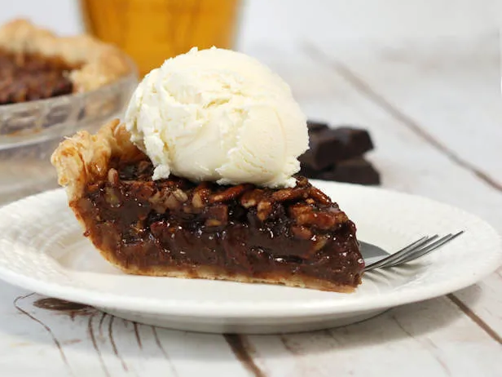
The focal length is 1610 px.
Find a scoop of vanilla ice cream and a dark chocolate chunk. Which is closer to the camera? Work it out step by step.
Scoop of vanilla ice cream: pixel (217, 121), depth ≈ 55.0 cm
Dark chocolate chunk: pixel (345, 172), depth ≈ 67.4 cm
Compare the depths: 55.0 < 67.4
Closer to the camera: scoop of vanilla ice cream
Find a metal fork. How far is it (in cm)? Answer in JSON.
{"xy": [404, 253], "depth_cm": 53.7}
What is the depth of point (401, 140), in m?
0.786
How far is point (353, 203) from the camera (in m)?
0.594
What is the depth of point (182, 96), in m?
0.557
